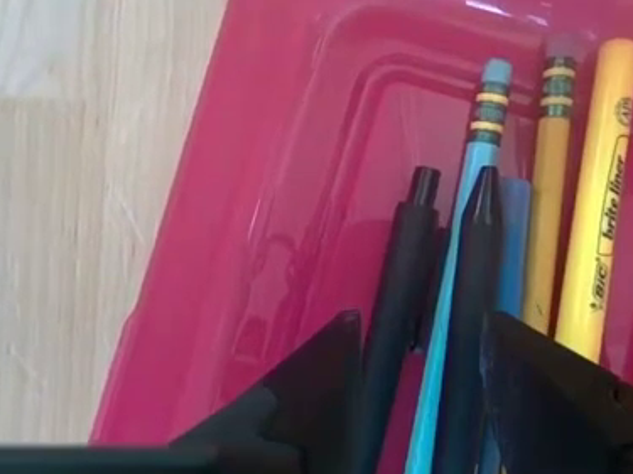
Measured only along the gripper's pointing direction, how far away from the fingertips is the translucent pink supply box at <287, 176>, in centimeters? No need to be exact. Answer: 4 cm more.
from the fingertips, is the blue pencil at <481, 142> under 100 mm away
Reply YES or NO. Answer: YES
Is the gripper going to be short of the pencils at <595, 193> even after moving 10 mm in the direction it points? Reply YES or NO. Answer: YES
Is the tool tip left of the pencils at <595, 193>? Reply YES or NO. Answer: YES
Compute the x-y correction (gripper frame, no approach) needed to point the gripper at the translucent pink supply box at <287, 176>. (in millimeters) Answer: To center the translucent pink supply box at <287, 176> on the tool axis, the gripper moves 31 mm left and 28 mm up.
